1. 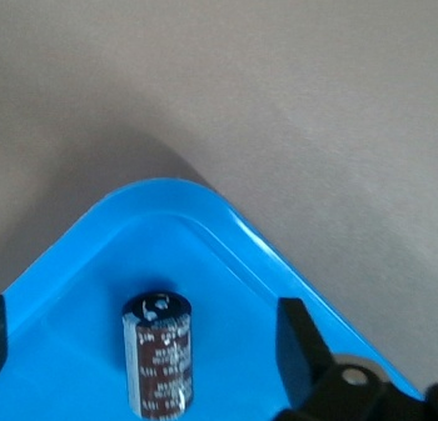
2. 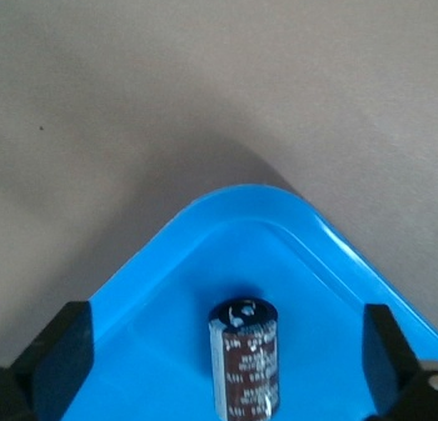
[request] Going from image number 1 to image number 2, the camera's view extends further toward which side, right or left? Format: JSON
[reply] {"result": "left"}
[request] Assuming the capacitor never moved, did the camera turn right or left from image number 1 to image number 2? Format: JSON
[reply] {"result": "left"}
